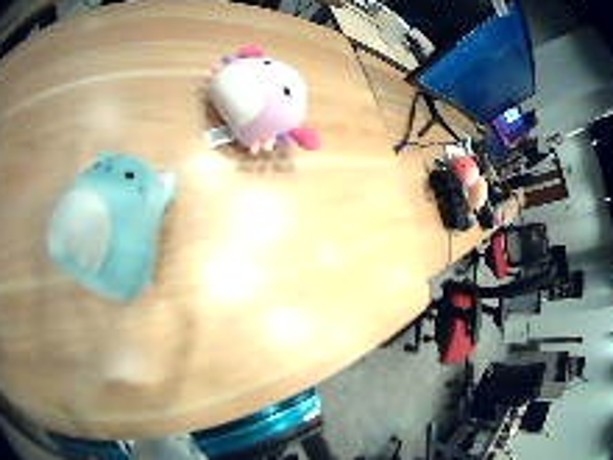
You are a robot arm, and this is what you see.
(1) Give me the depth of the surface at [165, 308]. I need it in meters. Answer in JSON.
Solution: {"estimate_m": 0.20}
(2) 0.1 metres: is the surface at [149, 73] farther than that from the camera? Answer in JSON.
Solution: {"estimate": true}
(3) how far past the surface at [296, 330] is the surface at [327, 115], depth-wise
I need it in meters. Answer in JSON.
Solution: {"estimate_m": 0.08}
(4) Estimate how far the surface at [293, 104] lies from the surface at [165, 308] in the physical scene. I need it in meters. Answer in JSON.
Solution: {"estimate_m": 0.27}
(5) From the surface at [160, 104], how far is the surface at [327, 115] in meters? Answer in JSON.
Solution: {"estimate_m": 0.27}
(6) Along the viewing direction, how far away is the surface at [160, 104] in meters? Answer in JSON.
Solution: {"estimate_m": 0.22}
